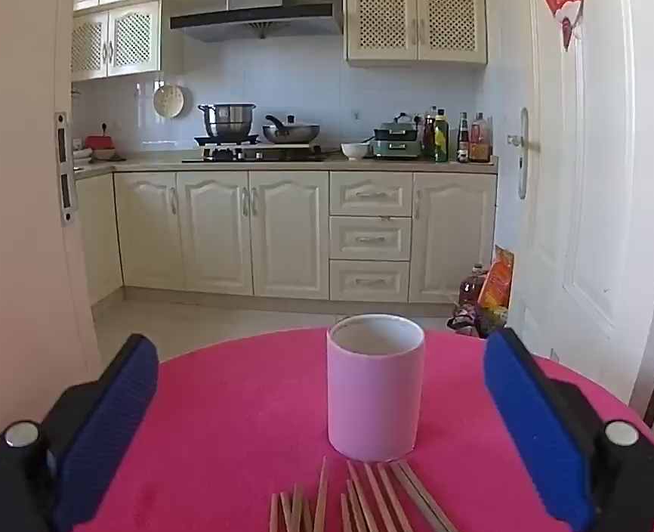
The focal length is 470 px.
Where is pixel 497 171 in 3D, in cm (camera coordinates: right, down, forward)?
(79.5, -42.7, 203.2)

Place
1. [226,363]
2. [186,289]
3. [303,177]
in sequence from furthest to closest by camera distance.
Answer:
[186,289] > [303,177] > [226,363]

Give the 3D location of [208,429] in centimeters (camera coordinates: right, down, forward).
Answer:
(-11.2, 15.9, 41.9)

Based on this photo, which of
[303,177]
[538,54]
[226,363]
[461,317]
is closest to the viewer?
[226,363]

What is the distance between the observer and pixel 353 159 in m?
2.317

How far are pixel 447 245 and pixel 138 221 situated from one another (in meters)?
1.618

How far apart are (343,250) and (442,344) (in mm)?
1690

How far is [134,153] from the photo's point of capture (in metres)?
2.729

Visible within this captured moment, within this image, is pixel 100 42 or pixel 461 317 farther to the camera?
pixel 100 42

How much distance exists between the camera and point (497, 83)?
1946mm

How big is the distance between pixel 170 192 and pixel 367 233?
1.036 meters

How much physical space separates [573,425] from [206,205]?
2338mm

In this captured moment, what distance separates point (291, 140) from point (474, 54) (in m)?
1.052

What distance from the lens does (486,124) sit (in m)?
2.108

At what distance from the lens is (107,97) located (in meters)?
2.666

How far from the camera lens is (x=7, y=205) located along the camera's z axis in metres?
0.406

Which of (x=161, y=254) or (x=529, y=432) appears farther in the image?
(x=161, y=254)

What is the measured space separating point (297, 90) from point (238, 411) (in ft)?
7.690

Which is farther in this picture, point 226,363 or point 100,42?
point 100,42

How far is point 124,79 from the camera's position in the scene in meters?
2.619

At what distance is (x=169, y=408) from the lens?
44.6 centimetres

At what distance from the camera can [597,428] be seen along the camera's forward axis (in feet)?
0.248

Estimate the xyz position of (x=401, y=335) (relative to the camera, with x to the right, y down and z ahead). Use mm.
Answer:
(64, 61, 399)
